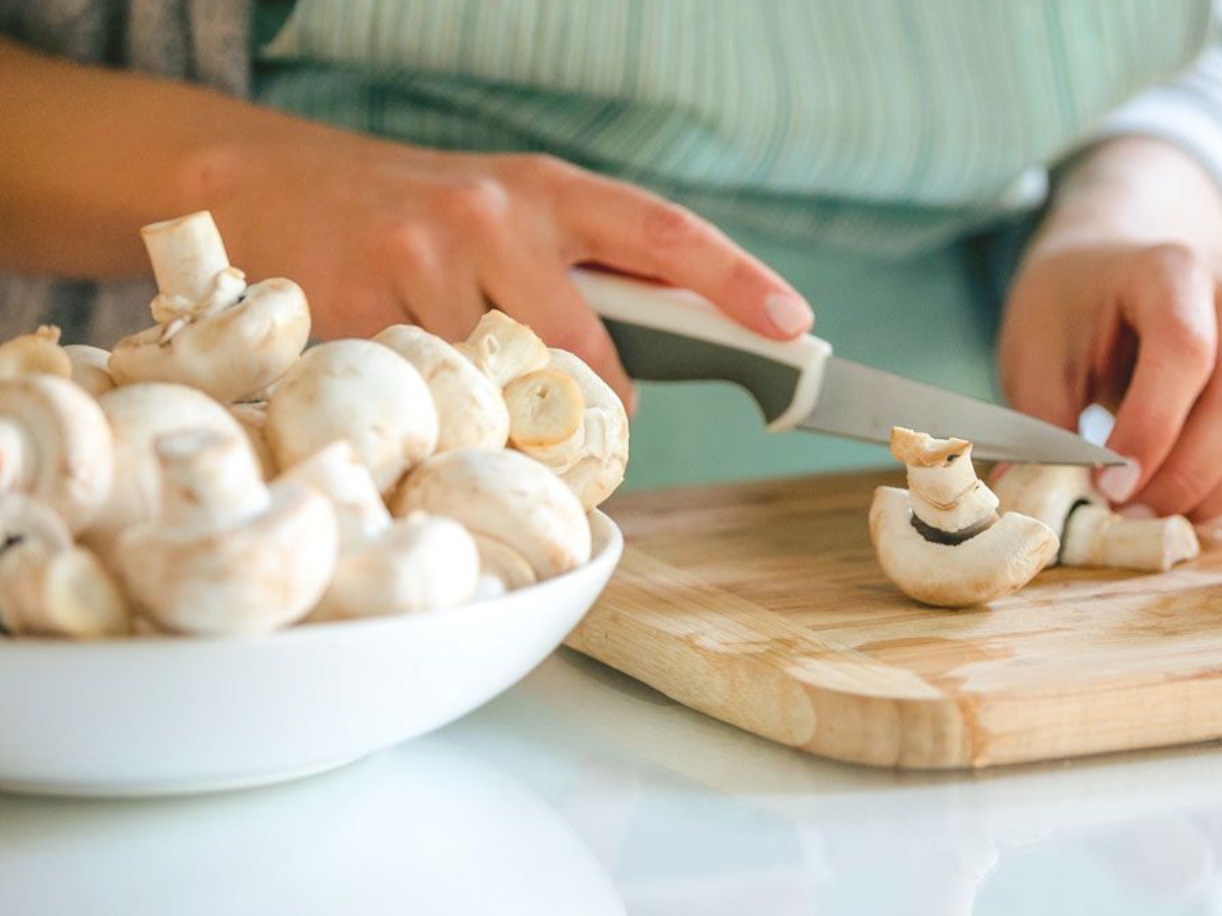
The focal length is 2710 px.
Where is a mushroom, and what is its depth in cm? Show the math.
Position in the image: (226, 542)
Opposite edges: (159, 514), (328, 584)
Span in the image = sqrt((328 - 159)^2 + (584 - 514)^2) = 183 px
Physical span: about 4.5 cm
Depth = focal length * physical span / span in the image = 2710 * 4.5 / 183 = 66.6 cm
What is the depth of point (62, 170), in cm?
104.7
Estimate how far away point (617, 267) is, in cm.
96.4
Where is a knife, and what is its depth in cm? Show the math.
Position in the image: (807, 376)
Opposite edges: (570, 274), (1121, 460)
Span in the image = sqrt((1121 - 570)^2 + (460 - 274)^2) = 582 px
Physical span: about 20.8 cm
Depth = focal length * physical span / span in the image = 2710 * 20.8 / 582 = 96.9 cm
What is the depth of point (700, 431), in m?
1.27
